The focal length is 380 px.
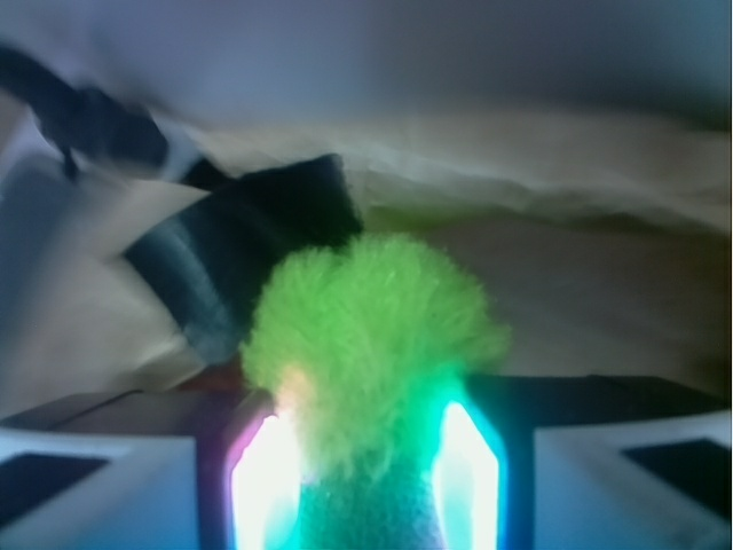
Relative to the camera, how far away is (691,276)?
0.148 m

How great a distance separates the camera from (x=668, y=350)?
0.149 m

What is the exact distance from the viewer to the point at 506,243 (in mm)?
167

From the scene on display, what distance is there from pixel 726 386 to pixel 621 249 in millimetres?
73

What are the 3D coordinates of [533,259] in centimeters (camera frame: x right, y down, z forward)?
(8.1, -0.9, 16.3)

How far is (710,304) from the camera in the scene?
14.4cm

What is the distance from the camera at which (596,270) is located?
0.516 ft

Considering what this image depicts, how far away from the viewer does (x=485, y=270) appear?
0.551ft

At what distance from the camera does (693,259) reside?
0.488 ft

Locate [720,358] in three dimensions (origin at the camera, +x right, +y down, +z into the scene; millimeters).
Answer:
(156, 32, 141)

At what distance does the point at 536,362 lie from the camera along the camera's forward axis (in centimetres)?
16.2

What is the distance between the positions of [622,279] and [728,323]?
0.159 ft

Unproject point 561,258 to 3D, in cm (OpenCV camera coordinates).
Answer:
(9.3, -1.0, 16.1)

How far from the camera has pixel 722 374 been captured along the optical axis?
0.141 meters
